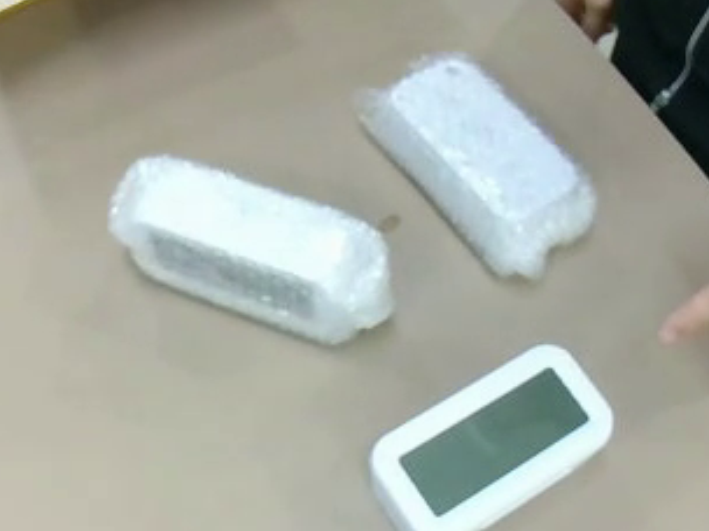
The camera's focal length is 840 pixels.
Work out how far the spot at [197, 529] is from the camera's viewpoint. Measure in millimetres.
Approx. 469 mm
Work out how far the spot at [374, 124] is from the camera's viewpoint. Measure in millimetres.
Approx. 599 mm
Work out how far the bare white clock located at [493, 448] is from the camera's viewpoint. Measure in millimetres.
Approx. 449 mm
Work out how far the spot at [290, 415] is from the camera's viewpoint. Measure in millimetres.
Approx. 506 mm
